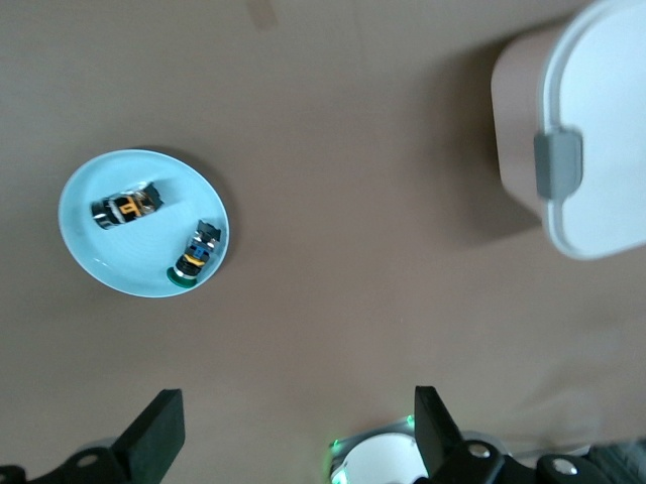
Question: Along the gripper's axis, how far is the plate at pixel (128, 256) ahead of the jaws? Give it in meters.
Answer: 0.321 m

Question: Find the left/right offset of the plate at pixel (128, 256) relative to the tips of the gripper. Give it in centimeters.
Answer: 23.5 cm to the left

